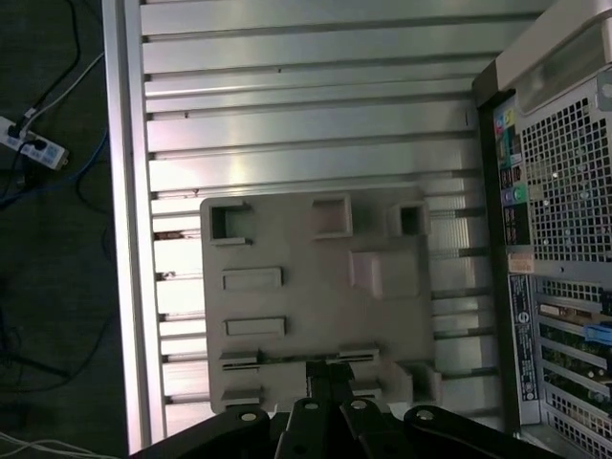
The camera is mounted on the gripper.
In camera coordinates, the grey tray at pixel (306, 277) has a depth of 36.2 cm.
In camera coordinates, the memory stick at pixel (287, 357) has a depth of 35.8 cm.
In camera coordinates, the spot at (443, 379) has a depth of 37.0 cm.
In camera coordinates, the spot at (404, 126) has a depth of 37.8 cm.
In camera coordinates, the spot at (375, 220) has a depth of 36.7 cm.
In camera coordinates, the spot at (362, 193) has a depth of 36.8 cm.
